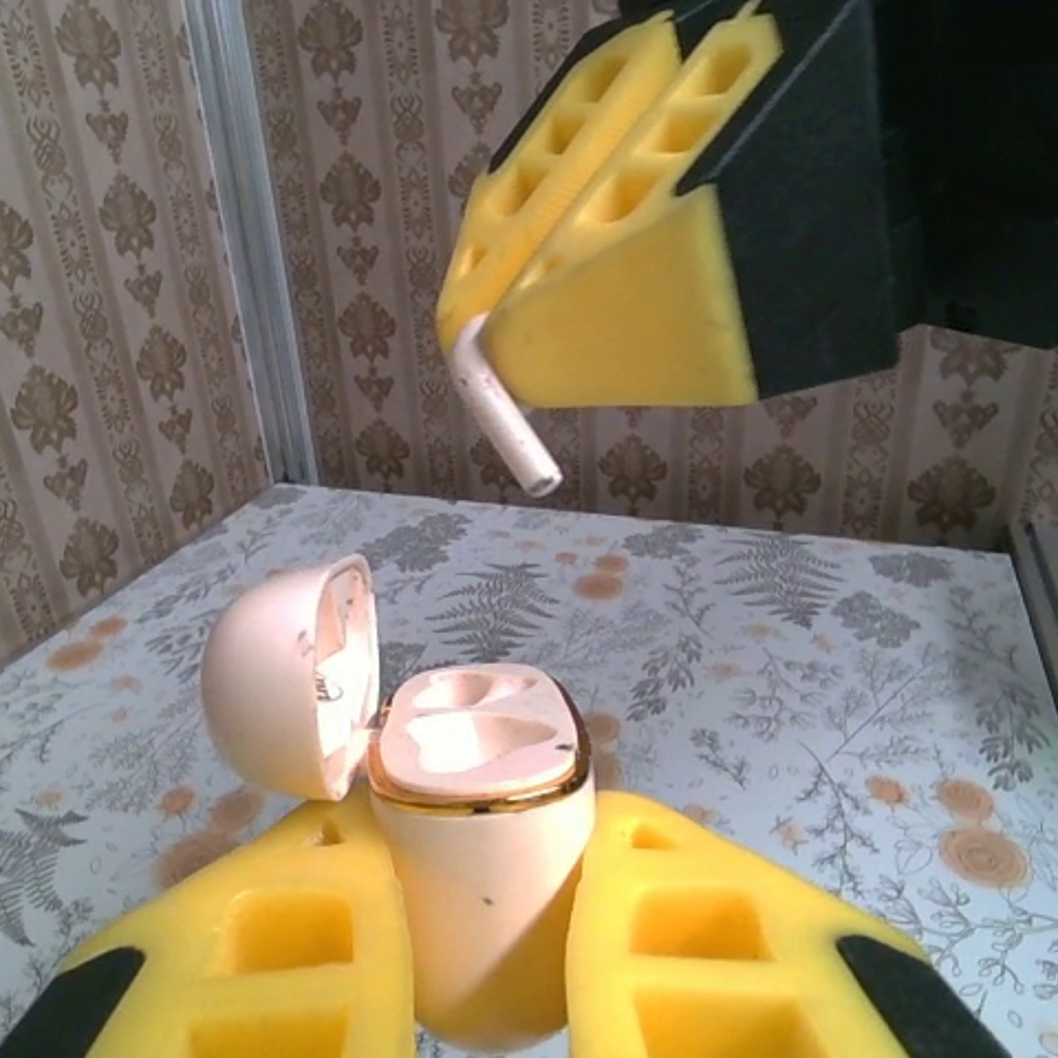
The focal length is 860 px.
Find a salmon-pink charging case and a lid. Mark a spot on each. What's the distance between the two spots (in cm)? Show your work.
Salmon-pink charging case: at (481, 805), depth: about 7.4 cm
Lid: at (292, 677), depth: about 7.5 cm
Offset in the image plane: about 2.0 cm
Depth offset = 7.5 - 7.4 = 0.1 cm
Distance = sqrt(offset in the image plane^2 + depth offset^2) = sqrt(2.0^2 + 0.1^2) = 2.0 cm
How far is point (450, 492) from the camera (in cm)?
94.9
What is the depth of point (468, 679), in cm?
9.9
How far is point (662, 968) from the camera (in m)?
0.06
